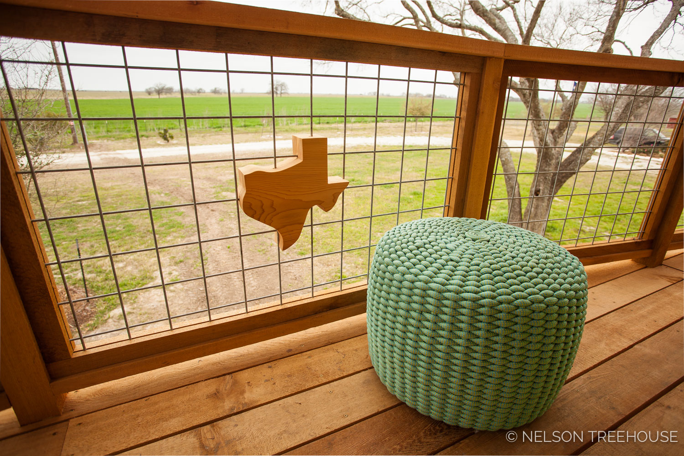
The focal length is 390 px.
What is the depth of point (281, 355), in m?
1.190
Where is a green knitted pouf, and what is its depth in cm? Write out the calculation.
Pixel: (474, 320)
Edge pixels: (371, 272), (570, 365)
Size in the image = √((570 − 371)² + (365 − 272)²) = 220 px
Physical size ≈ 49.2 cm
Distance = focal length × physical size ÷ size in the image = 390 × 49.2 ÷ 220 = 87.2 cm
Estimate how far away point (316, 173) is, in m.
1.084
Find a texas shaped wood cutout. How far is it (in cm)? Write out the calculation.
Pixel: (291, 188)
Edge pixels: (251, 217), (326, 159)
Size in the image = √((326 − 251)² + (217 − 159)²) = 95 px
Physical size ≈ 25.9 cm
Distance = focal length × physical size ÷ size in the image = 390 × 25.9 ÷ 95 = 106.3 cm
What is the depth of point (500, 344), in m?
0.815
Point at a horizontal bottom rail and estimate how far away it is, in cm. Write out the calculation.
Pixel: (202, 339)
Edge pixels: (52, 378), (364, 298)
Size in the image = √((364 − 52)² + (378 − 298)²) = 322 px
Physical size ≈ 91.7 cm
Distance = focal length × physical size ÷ size in the image = 390 × 91.7 ÷ 322 = 111.1 cm
